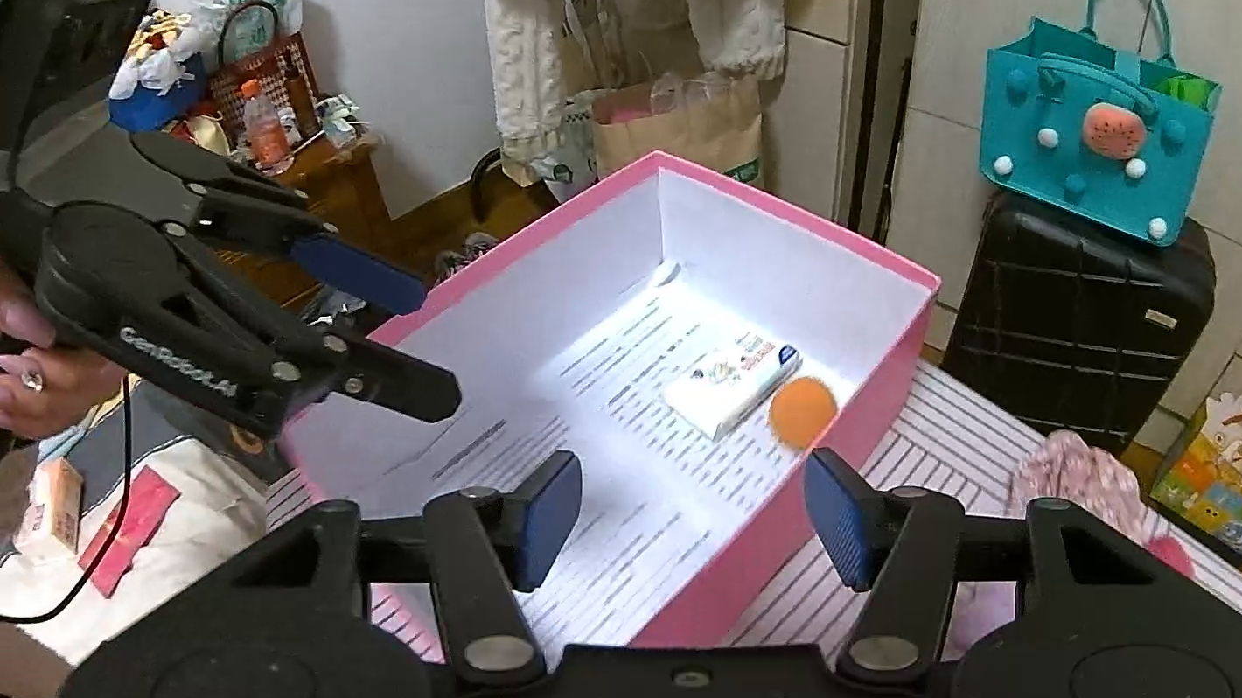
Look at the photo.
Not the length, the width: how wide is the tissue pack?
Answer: ~4.3 cm
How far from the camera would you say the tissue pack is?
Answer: ~37.9 cm
